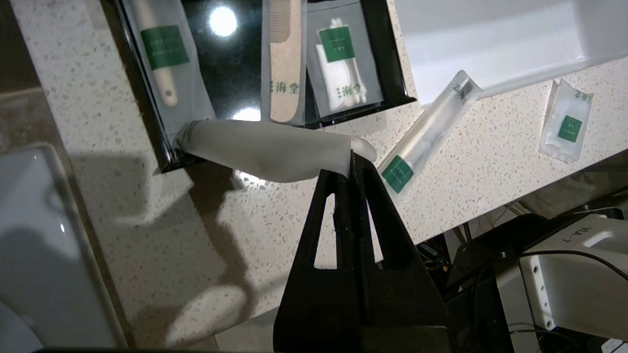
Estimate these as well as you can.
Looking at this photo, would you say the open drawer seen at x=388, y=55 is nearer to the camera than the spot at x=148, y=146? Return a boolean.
False
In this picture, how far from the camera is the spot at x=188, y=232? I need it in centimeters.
Close to 27.9 cm.
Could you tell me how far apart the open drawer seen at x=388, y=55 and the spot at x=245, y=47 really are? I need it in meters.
Just about 0.133 m.
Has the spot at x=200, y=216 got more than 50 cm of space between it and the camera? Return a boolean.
False
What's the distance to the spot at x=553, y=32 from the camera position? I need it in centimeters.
59.1 cm.
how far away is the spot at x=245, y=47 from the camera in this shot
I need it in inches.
Estimated at 10.9 in.
